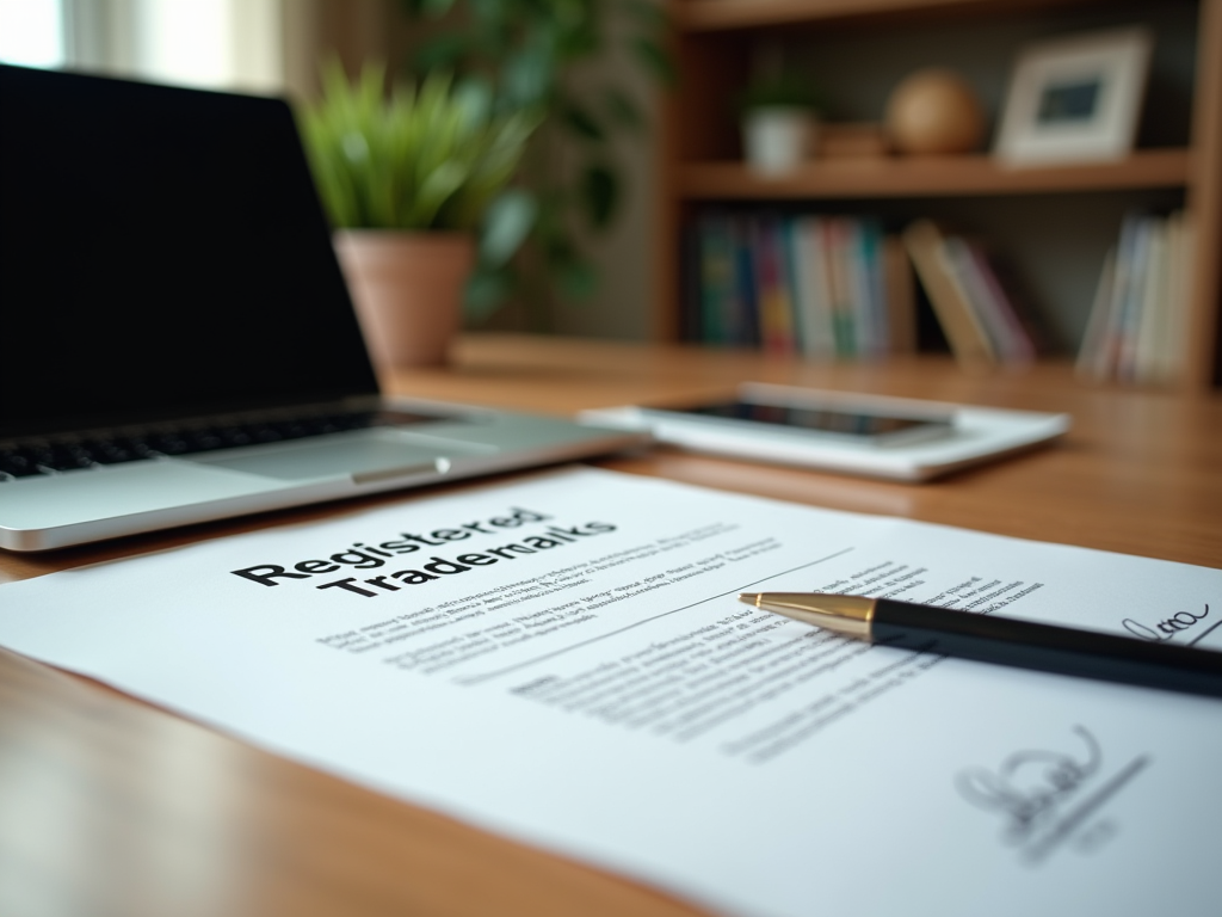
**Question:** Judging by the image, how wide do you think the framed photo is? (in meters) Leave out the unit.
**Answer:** 0.18

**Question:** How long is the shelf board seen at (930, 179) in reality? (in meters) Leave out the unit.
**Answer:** 0.66

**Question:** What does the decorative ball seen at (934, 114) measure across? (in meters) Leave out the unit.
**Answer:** 0.13

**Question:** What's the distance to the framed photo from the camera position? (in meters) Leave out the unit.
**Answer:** 2.27

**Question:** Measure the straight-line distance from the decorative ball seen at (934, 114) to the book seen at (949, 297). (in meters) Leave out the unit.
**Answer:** 0.24

